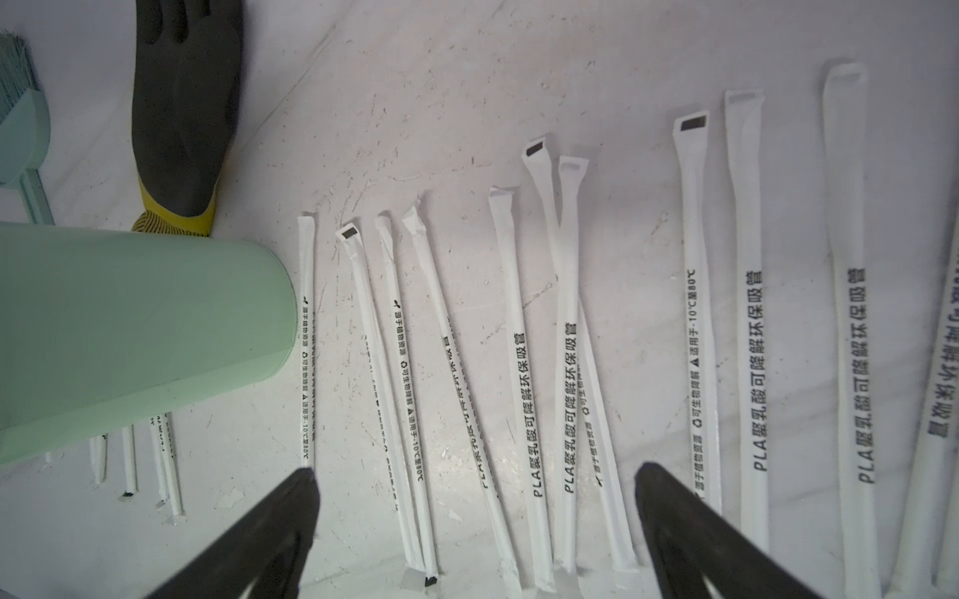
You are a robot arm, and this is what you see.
Q: Check: the mint-green cup lies to the left of the end effector?
A: Yes.
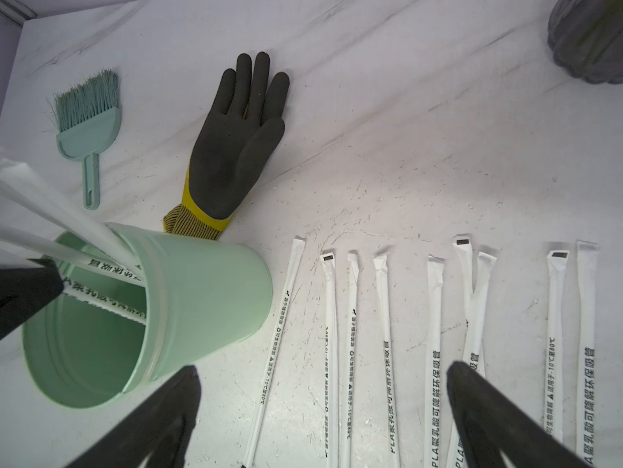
Q: Check: the mint-green cup lies to the left of the end effector?
A: Yes.
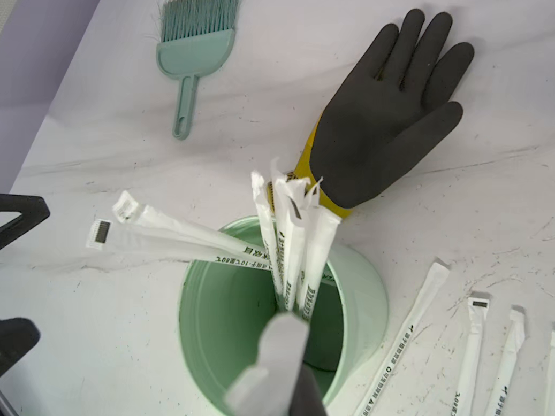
Q: Check: the glove lies to the left of the end effector?
A: No.
